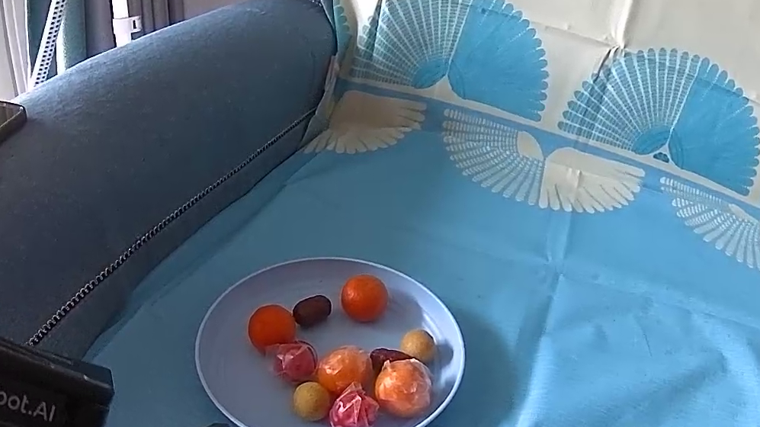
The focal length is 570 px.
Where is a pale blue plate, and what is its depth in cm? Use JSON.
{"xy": [241, 384], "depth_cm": 38.4}
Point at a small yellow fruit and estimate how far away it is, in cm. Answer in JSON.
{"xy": [313, 401], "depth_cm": 36.7}
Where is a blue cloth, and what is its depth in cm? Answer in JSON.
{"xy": [610, 322], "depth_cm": 49.0}
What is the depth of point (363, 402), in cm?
36.1
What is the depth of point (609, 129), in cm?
68.3
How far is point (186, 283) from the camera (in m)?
0.45
